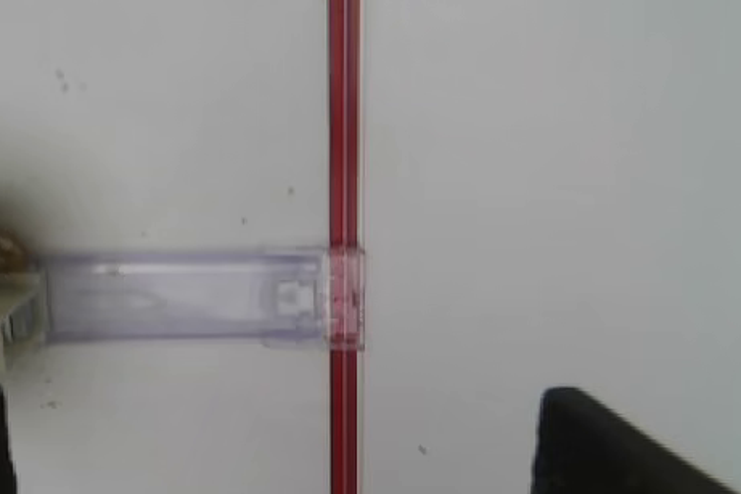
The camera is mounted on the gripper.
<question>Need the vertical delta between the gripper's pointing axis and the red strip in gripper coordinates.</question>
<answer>Down by 12.7 cm.</answer>
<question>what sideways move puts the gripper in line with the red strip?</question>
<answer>Right by 2.9 cm.</answer>
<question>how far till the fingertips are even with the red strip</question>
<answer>14.6 cm.</answer>
